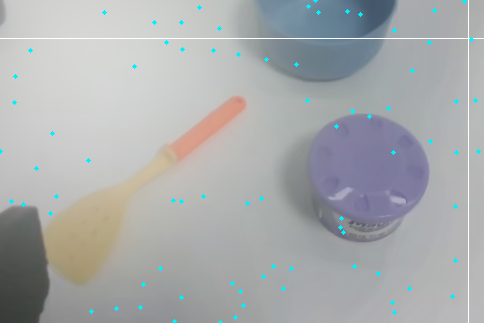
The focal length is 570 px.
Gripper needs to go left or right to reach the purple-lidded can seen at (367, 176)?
Right.
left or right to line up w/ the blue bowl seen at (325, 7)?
Right.
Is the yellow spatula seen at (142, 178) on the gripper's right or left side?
Left.
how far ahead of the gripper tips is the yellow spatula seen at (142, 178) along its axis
Approx. 254 millimetres.
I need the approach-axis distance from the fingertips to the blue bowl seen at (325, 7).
Approx. 393 millimetres.
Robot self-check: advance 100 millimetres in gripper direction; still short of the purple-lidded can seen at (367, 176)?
Yes.
